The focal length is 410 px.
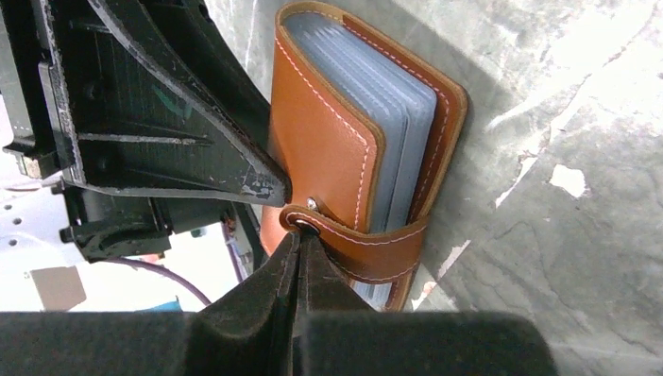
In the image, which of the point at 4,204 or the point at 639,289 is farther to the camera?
the point at 4,204

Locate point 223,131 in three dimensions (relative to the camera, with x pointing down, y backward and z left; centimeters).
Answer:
(-2.1, -14.9, 4.0)

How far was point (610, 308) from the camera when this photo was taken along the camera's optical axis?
0.273 ft

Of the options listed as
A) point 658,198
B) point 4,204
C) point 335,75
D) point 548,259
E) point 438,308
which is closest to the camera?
point 658,198

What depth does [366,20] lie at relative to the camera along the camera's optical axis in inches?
5.12

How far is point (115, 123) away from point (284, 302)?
0.114 metres

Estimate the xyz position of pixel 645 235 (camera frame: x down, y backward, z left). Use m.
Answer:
(0.008, -0.073, -0.055)

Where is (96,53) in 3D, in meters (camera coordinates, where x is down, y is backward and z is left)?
(-0.049, -0.144, 0.085)

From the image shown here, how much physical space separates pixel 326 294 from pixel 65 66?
4.68 inches

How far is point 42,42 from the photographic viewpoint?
13.6 centimetres

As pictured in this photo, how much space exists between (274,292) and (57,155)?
0.392 feet

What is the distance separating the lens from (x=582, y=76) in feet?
0.247

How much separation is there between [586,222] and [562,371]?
0.041 meters

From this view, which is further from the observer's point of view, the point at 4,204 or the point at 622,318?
the point at 4,204

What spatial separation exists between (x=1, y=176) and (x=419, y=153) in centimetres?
72.8

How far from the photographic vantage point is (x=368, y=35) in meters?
0.125

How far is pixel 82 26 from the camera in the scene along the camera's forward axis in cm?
13.4

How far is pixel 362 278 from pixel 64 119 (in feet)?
0.392

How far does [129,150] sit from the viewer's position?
0.163 meters

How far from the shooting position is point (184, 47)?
0.168 meters

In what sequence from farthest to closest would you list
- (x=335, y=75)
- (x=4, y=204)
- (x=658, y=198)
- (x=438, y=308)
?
(x=4, y=204) > (x=438, y=308) > (x=335, y=75) > (x=658, y=198)

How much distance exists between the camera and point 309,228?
5.38 inches

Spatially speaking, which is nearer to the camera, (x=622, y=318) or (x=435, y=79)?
(x=622, y=318)
